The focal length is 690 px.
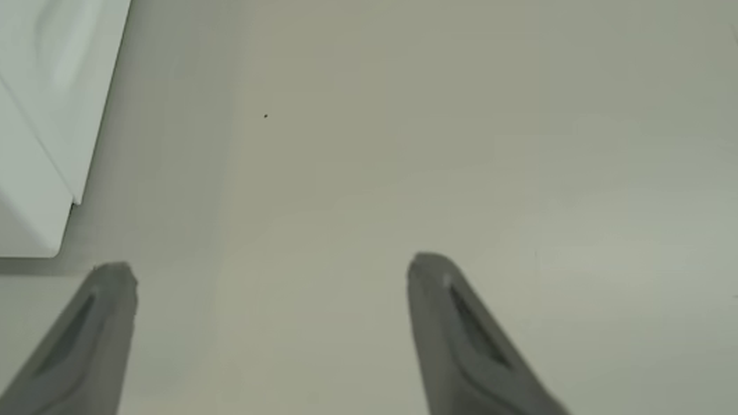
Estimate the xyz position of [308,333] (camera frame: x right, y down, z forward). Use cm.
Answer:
(-3.5, 7.2, 39.6)

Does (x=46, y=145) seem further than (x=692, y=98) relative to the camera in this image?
No

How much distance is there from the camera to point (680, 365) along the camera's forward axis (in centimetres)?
39.1

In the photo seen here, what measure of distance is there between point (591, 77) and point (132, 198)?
0.32m

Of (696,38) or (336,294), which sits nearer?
(336,294)

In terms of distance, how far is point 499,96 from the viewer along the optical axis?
488 mm

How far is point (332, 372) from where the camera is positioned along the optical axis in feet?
1.26

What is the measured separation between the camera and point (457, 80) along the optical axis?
1.622ft

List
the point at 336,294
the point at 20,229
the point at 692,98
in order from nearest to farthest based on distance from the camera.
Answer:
the point at 20,229 < the point at 336,294 < the point at 692,98

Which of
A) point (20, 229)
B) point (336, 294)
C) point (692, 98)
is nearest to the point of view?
point (20, 229)

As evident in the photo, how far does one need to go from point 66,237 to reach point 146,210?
0.178ft

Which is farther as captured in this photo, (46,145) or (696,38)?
(696,38)

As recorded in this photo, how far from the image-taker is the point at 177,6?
534 mm

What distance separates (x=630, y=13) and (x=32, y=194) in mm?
428

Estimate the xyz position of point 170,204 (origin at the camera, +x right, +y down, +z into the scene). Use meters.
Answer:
(-0.129, -0.002, 0.440)

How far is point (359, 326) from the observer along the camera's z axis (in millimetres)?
400

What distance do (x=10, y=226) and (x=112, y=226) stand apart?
0.273ft

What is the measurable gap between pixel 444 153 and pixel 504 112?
54 millimetres

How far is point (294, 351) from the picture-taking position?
39.0cm

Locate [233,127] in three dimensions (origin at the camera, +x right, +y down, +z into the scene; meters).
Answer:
(-0.094, -0.055, 0.472)

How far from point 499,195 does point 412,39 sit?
5.63 inches

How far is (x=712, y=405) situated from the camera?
380mm

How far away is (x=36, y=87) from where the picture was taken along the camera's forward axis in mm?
354
